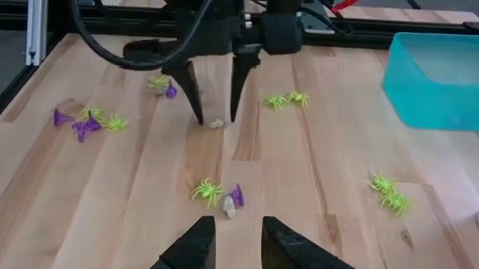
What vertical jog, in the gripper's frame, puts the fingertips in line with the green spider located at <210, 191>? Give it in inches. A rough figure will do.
down by 3 inches
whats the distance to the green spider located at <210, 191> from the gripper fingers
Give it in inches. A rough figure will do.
8 inches
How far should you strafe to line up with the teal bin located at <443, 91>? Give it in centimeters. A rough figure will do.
right by 24 centimeters
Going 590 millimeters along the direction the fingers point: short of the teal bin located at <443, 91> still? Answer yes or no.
no
